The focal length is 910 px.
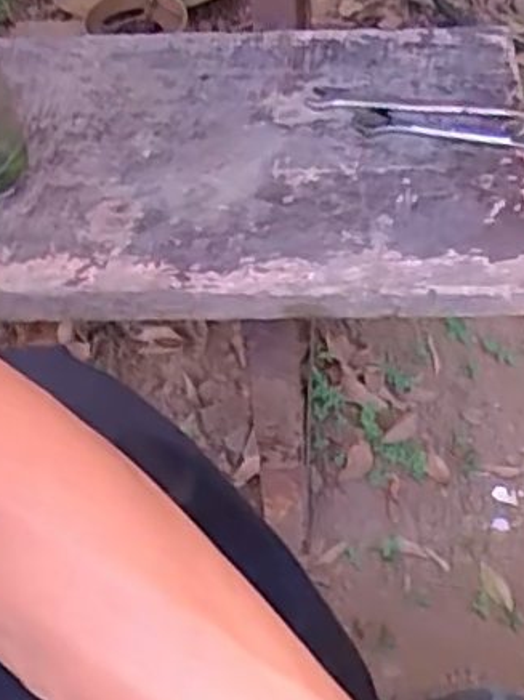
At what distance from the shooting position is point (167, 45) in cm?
70.8

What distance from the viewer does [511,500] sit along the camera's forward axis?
0.91m

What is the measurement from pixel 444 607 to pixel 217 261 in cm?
46.0

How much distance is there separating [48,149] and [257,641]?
1.454 ft

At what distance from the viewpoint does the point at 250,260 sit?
56.4 cm

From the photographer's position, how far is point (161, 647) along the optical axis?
28.5 cm

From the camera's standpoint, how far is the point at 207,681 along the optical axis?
28.7 cm

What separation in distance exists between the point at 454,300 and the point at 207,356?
55.3 cm

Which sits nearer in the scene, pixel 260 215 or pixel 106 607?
pixel 106 607

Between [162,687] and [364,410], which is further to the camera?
[364,410]

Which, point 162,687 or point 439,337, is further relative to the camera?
point 439,337

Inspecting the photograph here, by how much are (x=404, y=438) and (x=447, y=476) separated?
0.202 ft

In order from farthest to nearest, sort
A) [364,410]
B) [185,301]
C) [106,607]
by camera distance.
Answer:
[364,410], [185,301], [106,607]

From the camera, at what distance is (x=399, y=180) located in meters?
0.60

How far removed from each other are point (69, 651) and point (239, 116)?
0.45m

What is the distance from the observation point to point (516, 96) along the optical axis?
63.9cm

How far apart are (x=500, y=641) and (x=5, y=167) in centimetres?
59.0

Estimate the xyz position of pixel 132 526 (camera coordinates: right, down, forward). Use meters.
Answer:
(-0.041, 0.056, 0.297)

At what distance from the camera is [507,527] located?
898 mm

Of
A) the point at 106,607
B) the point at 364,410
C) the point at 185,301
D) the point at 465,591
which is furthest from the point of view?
the point at 364,410

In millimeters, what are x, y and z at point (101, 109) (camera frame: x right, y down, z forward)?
(-116, -176, 666)

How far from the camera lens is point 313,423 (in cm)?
98.1

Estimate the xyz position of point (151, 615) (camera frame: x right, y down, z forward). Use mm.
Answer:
(-33, 82, 285)
